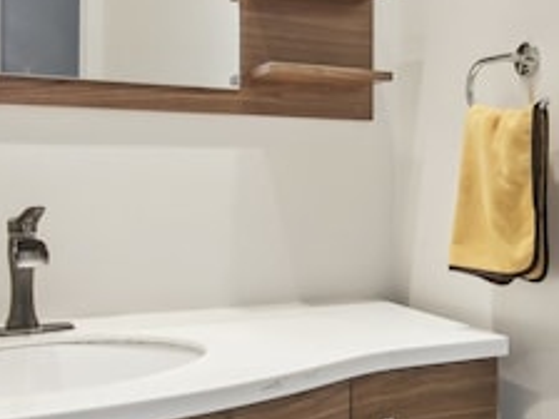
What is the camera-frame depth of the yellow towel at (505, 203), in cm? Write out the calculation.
Opposite edges: (498, 106), (496, 284)
True size across the view ≈ 31.9 cm
Apparent size = sqrt((498 - 496)^2 + (284 - 106)^2) = 178 px
Focal length ≈ 780 px
Depth = focal length * true size / apparent size = 780 * 31.9 / 178 = 139.8 cm
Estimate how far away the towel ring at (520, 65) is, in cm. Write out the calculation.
Opposite edges: (465, 78), (541, 66)
True size across the view ≈ 14.4 cm
Apparent size = sqrt((541 - 465)^2 + (78 - 66)^2) = 77 px
Depth = focal length * true size / apparent size = 780 * 14.4 / 77 = 145.9 cm
